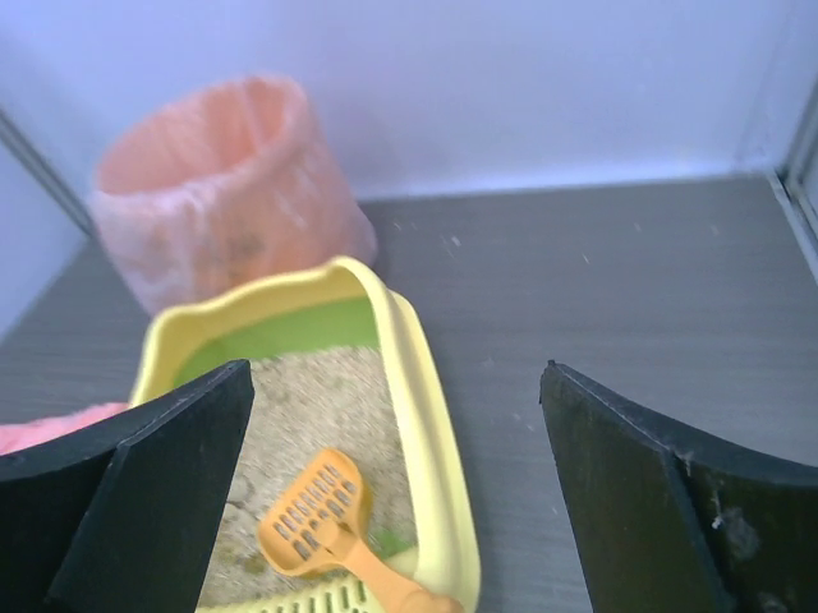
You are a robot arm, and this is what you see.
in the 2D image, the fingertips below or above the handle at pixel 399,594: Above.
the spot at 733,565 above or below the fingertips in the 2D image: Below.
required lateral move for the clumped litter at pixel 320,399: Left.
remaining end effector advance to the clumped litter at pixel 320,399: 20 centimetres.
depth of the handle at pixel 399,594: 32 centimetres.
